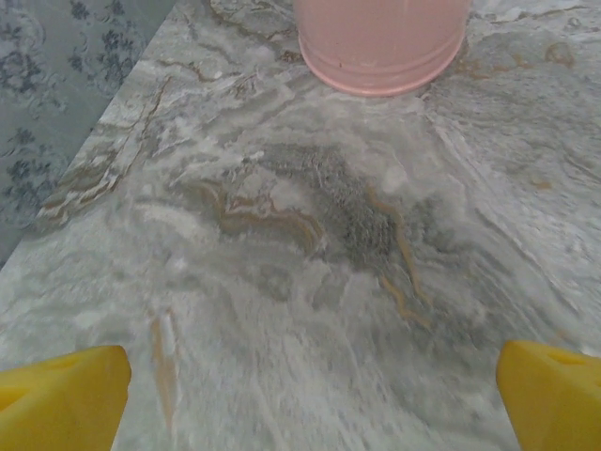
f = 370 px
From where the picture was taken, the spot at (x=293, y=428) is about 15.2 cm away.
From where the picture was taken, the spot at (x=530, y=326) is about 15.0 cm away.
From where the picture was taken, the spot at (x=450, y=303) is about 15.8 cm away.
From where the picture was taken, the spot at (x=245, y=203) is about 19.0 cm away.
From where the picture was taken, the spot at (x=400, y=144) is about 18.7 cm away.
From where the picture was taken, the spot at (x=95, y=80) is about 27.2 cm away.
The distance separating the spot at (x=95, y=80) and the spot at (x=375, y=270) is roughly 25.1 cm.
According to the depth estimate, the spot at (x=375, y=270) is 16.8 cm from the camera.
